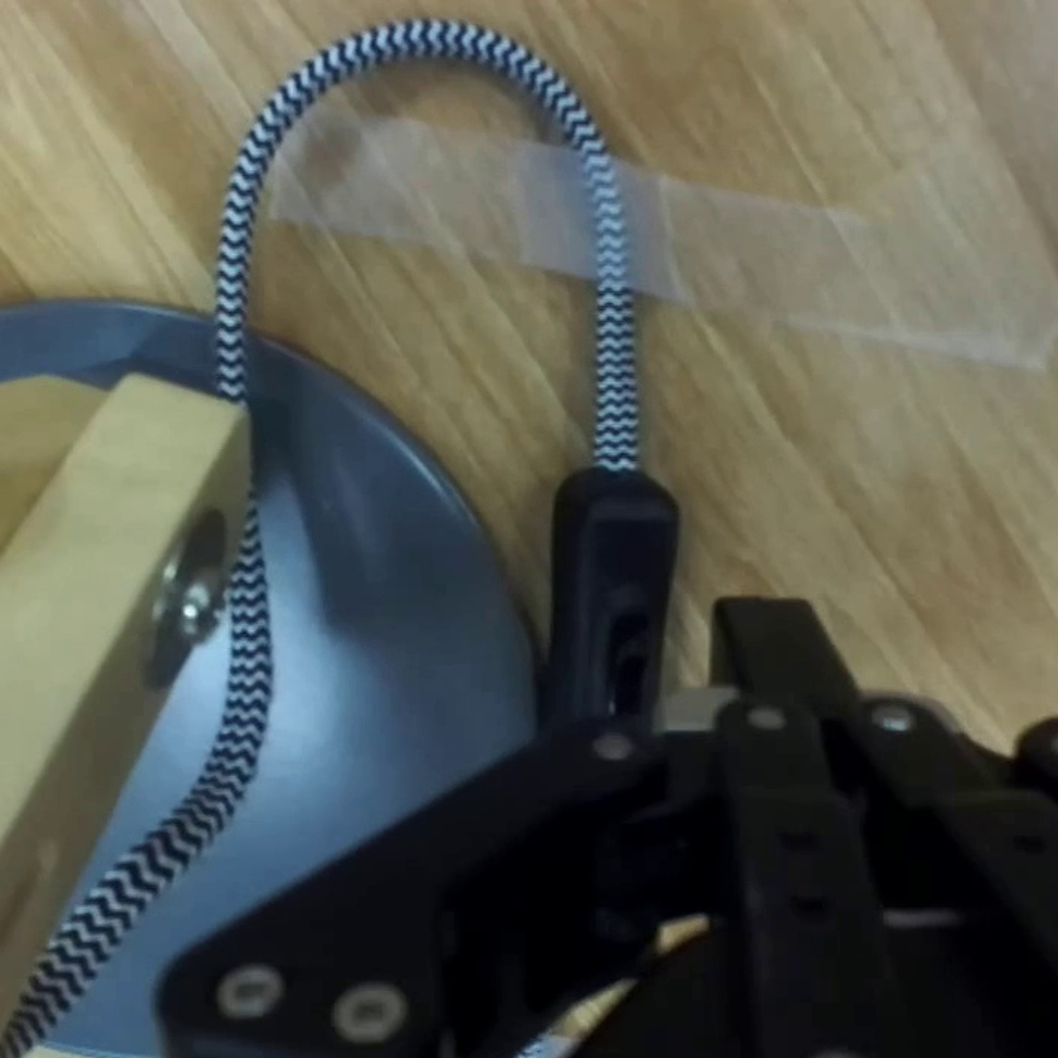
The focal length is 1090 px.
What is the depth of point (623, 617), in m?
0.176
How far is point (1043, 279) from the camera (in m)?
0.177
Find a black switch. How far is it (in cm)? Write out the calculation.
Pixel: (612, 575)
Edges: (551, 600), (667, 611)
Size in the image = √((667 - 551)² + (611 - 600)²) = 117 px
Actual size ≈ 1.9 cm
Depth = focal length × actual size / size in the image = 1090 × 1.9 / 117 = 17.7 cm
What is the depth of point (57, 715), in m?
0.104
